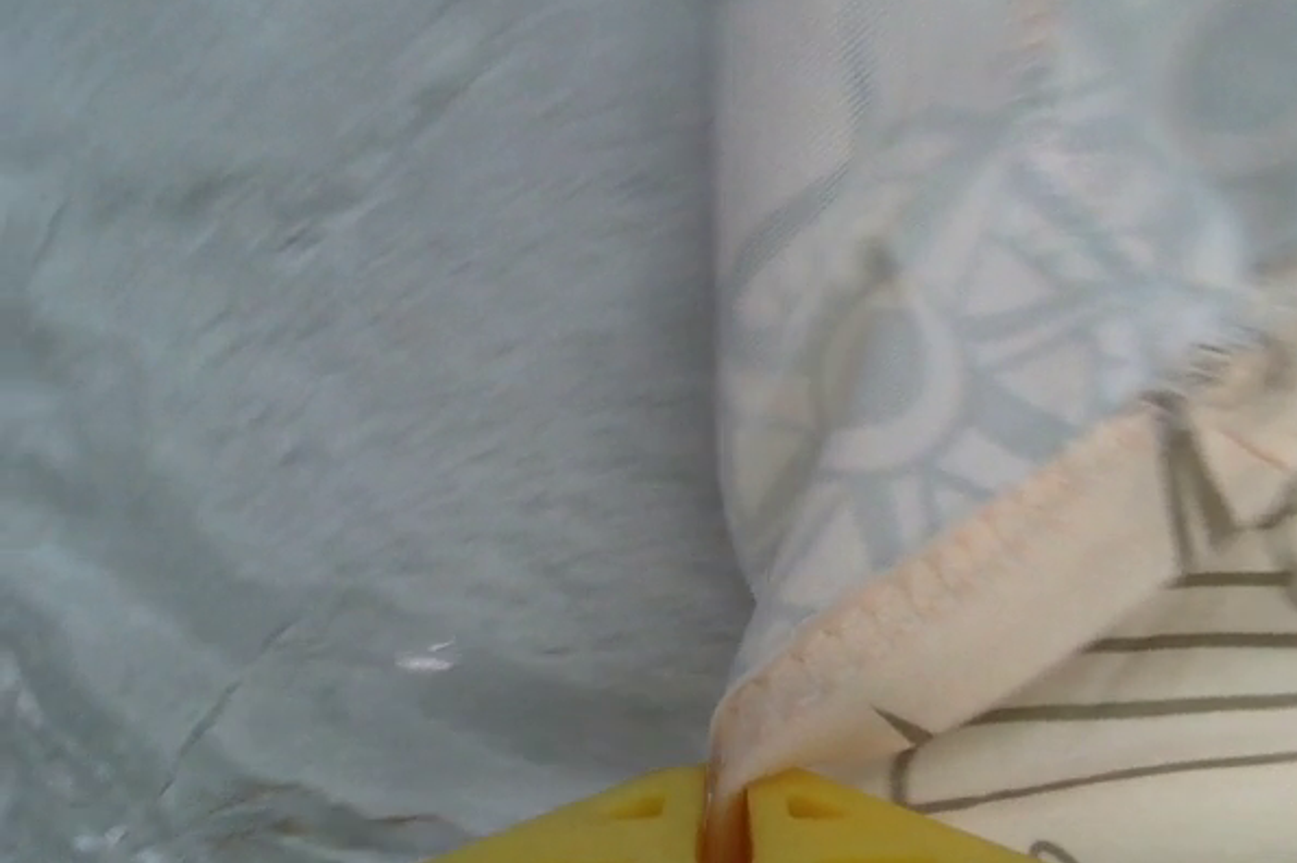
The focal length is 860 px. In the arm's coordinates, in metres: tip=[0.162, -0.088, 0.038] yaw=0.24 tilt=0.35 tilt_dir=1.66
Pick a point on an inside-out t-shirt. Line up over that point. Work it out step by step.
Inside-out t-shirt: pixel (1025, 620)
Spot straight below the gripper: (709, 720)
Gap right in the picture ≈ 0.038 m
Gap up in the picture ≈ 0.019 m
Picture right, in the arm's axes = (cos(yaw), sin(yaw)) = (cos(0.24), sin(0.24)) = (0.971, 0.238)
Picture up, in the arm's axes = (-sin(yaw), cos(yaw)) = (-0.238, 0.971)
Move = gap right × picture right + gap up × picture up = 0.038 × (0.971, 0.238) + 0.019 × (-0.238, 0.971) = (0.032, 0.027) m
New position = tip + move = (0.162, -0.088) + (0.032, 0.027) = (0.194, -0.061) m
Length of the move = √(0.032² + 0.027²) = 0.042 m
Already lined up (within 0.02 m)? 0.042 ≥ 0.02, so no
